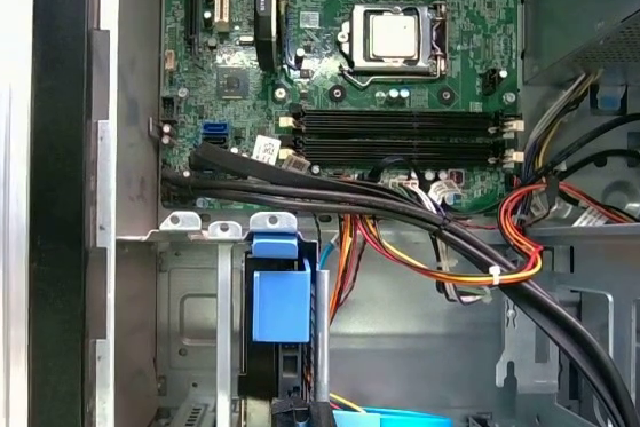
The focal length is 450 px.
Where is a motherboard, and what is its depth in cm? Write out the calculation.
Pixel: (318, 68)
Endpoints: (163, 85), (518, 85)
Span in pixels = 518 - 163 = 355 px
True span ≈ 24.4 cm
Distance = focal length × true span / span in pixels = 450 × 24.4 / 355 = 30.9 cm
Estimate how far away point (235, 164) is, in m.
0.241
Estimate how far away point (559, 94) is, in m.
0.317
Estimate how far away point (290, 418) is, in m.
0.156
